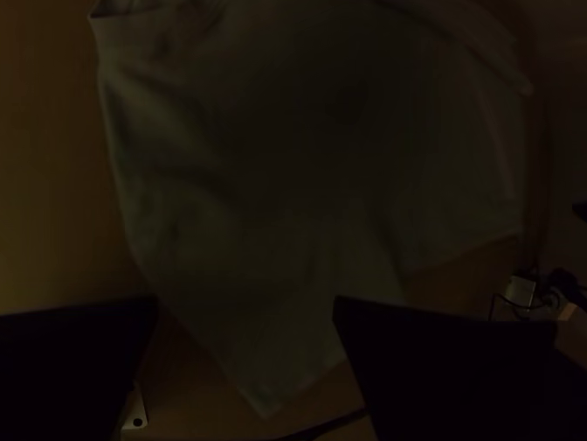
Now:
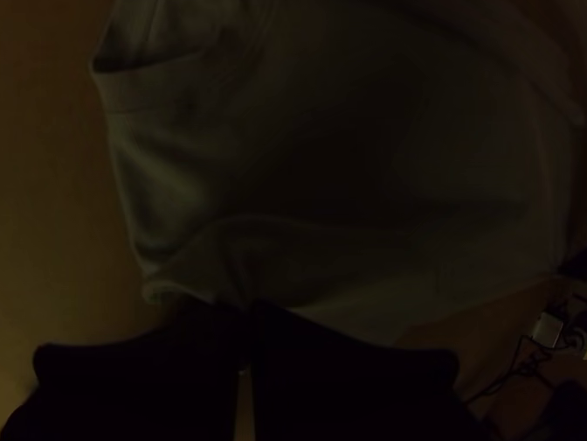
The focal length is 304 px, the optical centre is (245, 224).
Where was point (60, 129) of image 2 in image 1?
[56, 70]
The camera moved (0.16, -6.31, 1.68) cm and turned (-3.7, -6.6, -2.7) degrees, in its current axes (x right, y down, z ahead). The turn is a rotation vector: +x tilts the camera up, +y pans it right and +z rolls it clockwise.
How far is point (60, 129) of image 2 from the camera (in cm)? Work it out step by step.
Same point in image 1: (56, 70)
Lens distortion: too large to triangulate
Depth by eye ≈ 13.8 cm
